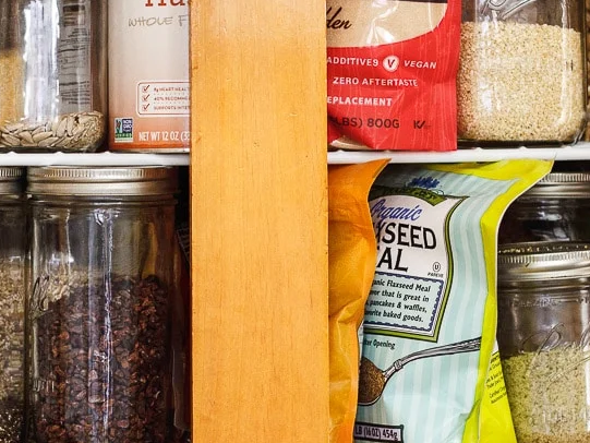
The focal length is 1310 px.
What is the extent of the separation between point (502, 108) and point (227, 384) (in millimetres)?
313

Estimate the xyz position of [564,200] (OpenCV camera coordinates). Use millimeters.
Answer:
(231, -19, 1135)

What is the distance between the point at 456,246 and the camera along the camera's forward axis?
3.46 feet

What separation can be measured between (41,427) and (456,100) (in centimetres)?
42

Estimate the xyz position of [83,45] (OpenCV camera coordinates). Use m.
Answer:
(-0.17, -0.14, 1.05)

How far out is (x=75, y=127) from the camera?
1.03 metres

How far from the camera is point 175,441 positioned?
108cm

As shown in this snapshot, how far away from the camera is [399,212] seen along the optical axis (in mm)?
1083

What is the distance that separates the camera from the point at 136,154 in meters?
1.00

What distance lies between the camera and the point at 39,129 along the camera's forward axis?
1022 mm

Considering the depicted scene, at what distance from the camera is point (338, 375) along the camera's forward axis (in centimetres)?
104

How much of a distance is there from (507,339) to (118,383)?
12.7 inches

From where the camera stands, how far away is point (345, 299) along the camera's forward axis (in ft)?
3.43

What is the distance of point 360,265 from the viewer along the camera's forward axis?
1043mm

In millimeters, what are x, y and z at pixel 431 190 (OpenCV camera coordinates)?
(112, -26, 1085)

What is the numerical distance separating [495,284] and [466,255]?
0.03 m

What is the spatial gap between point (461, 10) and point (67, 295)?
1.30 feet

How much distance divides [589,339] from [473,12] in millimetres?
283
